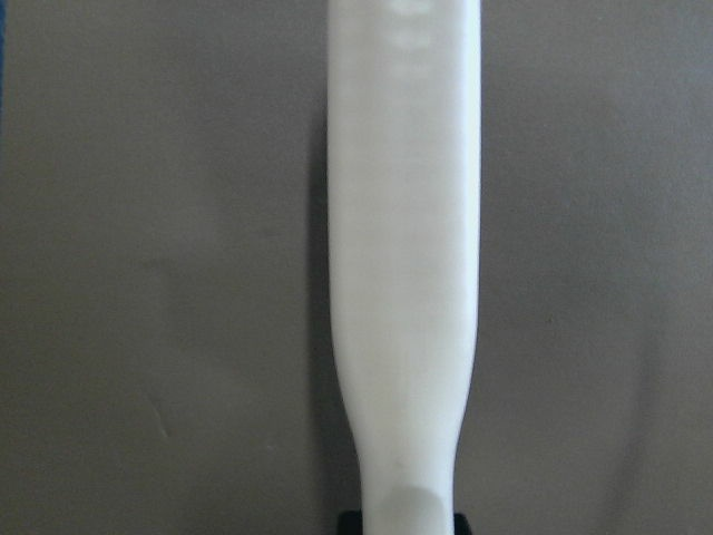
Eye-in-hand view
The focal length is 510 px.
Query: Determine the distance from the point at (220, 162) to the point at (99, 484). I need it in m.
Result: It's about 0.147 metres.
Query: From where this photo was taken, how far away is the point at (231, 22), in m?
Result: It's roughly 0.207 metres from the lens.
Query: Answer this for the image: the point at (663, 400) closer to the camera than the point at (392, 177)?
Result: No.
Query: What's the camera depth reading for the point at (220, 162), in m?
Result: Its depth is about 0.211 metres.
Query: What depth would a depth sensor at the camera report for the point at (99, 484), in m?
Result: About 0.221 metres.
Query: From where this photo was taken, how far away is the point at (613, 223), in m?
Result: 0.215 metres or so.
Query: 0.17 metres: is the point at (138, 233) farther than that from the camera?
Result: Yes.
